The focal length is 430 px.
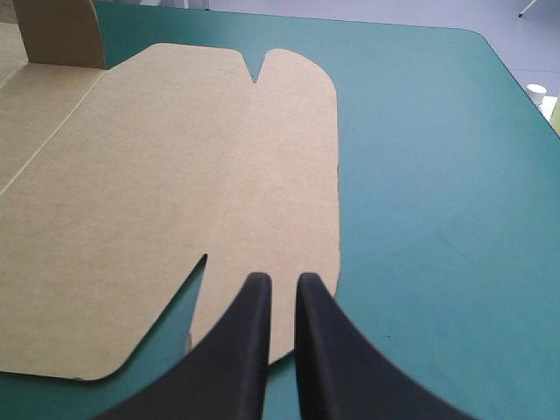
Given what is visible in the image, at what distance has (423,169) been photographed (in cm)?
42.7

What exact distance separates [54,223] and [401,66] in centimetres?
47.1

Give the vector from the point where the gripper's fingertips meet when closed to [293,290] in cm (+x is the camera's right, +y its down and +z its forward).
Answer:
(0.9, 4.0, 18.7)

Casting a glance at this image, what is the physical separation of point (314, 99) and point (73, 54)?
0.947ft

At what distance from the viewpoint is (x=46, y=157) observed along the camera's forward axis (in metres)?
0.396

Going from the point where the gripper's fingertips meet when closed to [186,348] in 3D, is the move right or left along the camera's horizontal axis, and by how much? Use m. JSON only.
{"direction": "left", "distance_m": 0.059}

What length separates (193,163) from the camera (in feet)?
1.334

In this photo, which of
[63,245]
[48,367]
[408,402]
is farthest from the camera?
[63,245]

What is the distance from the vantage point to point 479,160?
44.4cm

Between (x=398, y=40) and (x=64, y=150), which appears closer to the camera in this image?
(x=64, y=150)

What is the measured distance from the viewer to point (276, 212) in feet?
1.208

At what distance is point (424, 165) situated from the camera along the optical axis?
0.432 meters

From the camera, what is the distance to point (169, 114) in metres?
0.464

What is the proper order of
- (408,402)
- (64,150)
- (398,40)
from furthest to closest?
(398,40), (64,150), (408,402)

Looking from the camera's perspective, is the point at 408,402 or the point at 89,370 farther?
the point at 89,370

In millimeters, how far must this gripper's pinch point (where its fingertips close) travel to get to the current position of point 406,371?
187

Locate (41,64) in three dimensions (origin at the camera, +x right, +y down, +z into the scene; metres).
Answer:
(-0.283, -0.150, 0.520)

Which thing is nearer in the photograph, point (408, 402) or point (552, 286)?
point (408, 402)

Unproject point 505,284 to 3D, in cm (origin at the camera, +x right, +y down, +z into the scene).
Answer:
(17.0, 7.1, 32.7)

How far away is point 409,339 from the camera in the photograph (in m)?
0.288

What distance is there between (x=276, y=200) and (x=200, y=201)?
0.213 ft

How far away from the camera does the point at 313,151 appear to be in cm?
43.7

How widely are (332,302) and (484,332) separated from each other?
24.4 cm

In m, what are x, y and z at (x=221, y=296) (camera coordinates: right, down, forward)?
(-0.040, 0.074, 0.301)

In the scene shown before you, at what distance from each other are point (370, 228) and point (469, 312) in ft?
0.314

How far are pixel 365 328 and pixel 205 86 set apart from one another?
1.131 feet

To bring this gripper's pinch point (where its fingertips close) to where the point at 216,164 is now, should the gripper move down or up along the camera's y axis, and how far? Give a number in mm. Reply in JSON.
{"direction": "up", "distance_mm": 56}
